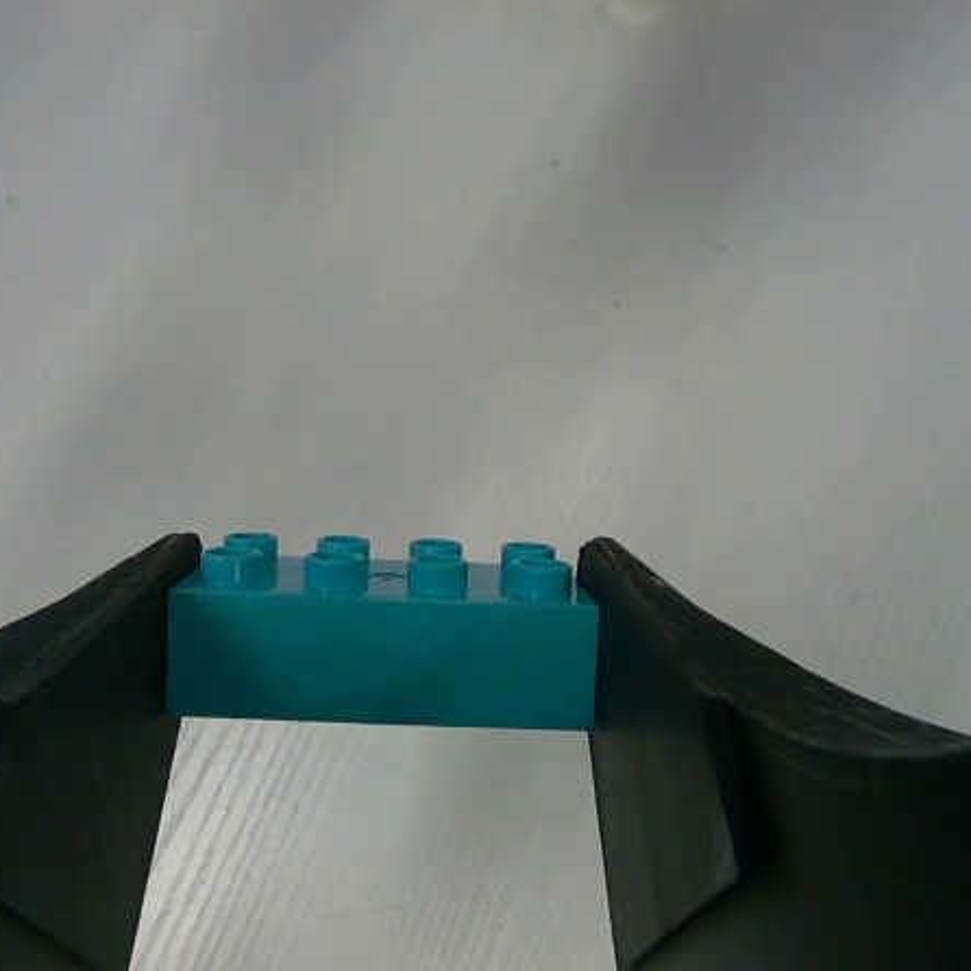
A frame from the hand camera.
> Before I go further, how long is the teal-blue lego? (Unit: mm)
62 millimetres.
